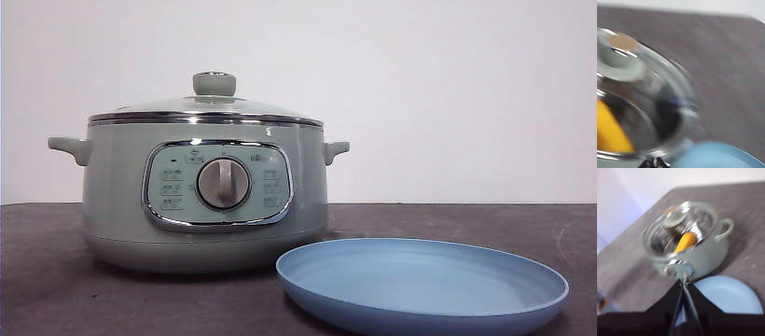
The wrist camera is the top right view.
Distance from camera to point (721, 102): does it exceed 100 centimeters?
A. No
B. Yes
A.
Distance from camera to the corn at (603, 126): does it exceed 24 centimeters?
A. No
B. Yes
B.
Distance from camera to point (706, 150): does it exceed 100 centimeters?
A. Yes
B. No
B.
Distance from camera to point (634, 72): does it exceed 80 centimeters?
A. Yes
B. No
B.
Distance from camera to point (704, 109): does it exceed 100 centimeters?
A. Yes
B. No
B.
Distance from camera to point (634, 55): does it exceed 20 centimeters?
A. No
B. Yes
B.
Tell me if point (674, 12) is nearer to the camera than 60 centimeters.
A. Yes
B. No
B.
